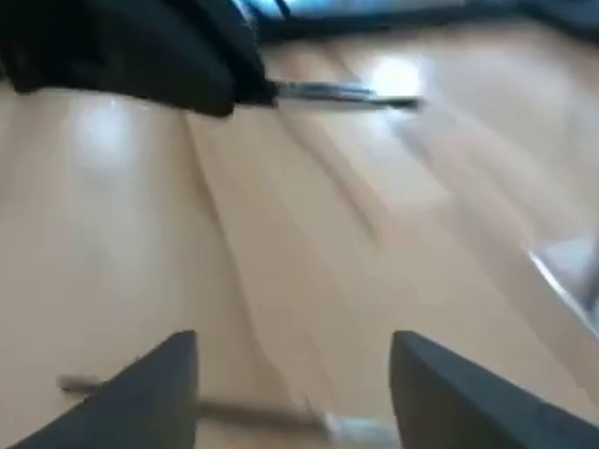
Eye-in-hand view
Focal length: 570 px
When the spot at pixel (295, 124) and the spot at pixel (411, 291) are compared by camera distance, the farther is the spot at pixel (295, 124).
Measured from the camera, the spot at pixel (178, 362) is eight centimetres away.
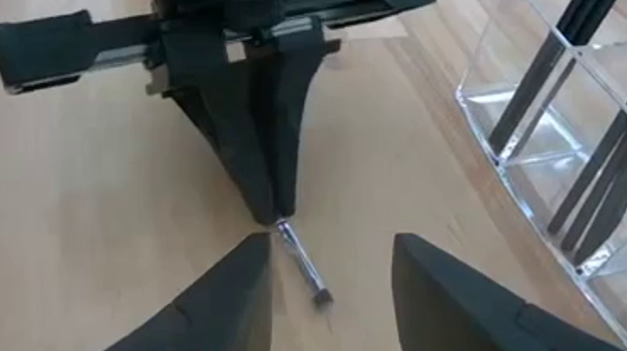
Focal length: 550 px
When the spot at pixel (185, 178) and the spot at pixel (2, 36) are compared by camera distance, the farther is the spot at pixel (185, 178).
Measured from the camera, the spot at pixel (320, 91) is thirty-one centimetres away.
